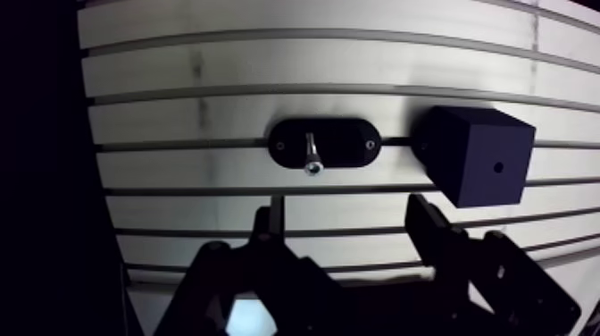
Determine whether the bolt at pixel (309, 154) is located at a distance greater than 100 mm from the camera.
yes
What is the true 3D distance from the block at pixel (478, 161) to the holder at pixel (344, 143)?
12.0 cm
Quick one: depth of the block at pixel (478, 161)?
25.1 cm
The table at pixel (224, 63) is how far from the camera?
29.0 cm
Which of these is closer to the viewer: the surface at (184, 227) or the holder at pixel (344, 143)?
the holder at pixel (344, 143)
